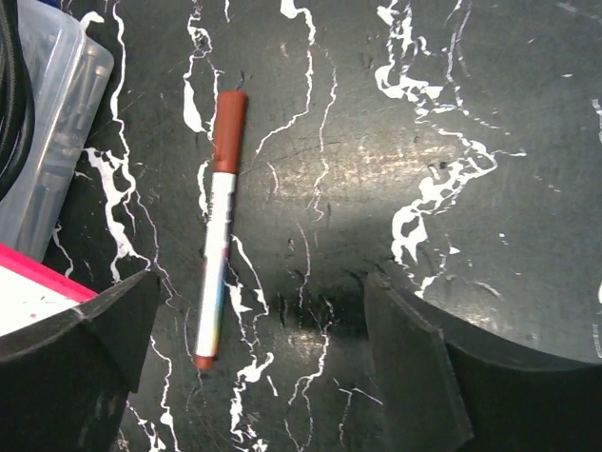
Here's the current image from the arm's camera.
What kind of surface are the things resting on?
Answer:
A black, marble-patterned surface with white veins.
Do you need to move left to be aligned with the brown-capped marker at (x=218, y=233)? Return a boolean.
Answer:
true
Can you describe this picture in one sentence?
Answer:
A white marker with a reddish-brown cap lies on a black surface with white veins, between two dark gripper fingers, with a clear plastic container and a black cable at the left edge.
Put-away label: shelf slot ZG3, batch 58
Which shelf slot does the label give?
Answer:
ZG3
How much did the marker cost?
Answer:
The photo can't show that.
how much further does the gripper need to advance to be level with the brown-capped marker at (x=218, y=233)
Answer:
~53 millimetres
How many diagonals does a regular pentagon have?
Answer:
A regular pentagon has five diagonals.
